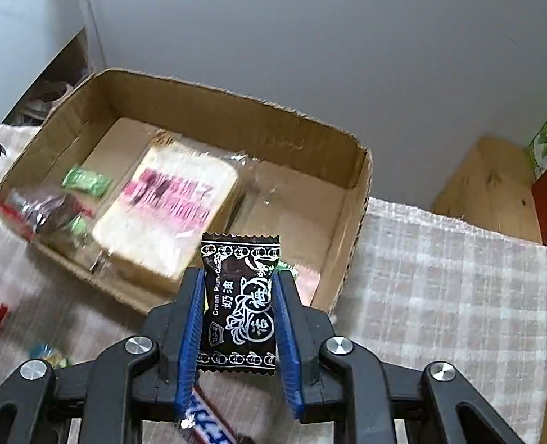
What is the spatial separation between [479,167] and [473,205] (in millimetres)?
88

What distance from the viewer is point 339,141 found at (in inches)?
10.10

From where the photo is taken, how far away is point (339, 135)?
0.825 ft

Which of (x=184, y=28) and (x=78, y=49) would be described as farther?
(x=78, y=49)

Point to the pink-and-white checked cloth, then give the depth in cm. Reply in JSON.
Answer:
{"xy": [428, 286], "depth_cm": 26.2}

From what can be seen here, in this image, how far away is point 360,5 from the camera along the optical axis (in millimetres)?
509

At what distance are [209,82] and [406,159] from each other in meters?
0.516

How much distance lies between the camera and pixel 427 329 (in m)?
0.245

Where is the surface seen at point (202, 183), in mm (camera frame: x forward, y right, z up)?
(246, -51, 28)

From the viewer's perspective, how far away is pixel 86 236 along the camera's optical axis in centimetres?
23.0

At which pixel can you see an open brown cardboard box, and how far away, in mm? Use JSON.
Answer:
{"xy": [321, 143], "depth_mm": 265}

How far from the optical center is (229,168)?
257 mm

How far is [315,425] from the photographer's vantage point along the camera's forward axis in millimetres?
211

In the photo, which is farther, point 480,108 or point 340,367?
point 480,108

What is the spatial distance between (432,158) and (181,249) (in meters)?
0.754

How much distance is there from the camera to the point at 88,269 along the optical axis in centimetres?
24.1

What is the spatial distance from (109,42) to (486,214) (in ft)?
3.027

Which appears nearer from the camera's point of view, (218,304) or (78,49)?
(218,304)

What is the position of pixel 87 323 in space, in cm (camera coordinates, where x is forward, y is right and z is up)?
(23.1, -14.0, -8.1)
